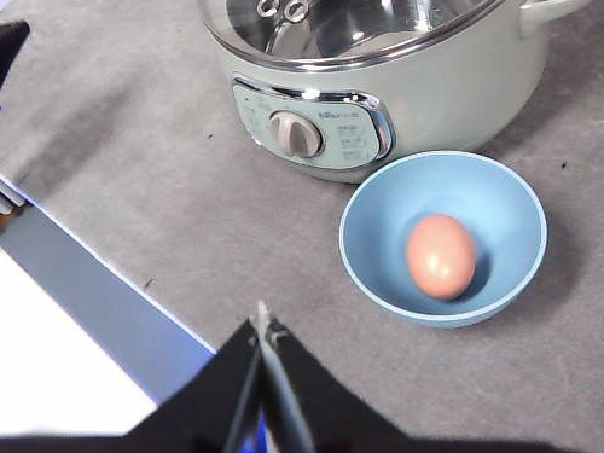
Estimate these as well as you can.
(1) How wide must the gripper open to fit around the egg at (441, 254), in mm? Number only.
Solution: 43
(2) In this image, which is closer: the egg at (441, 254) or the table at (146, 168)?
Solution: egg
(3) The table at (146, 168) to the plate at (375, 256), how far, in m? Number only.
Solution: 0.251
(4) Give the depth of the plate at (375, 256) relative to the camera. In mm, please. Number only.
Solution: 371
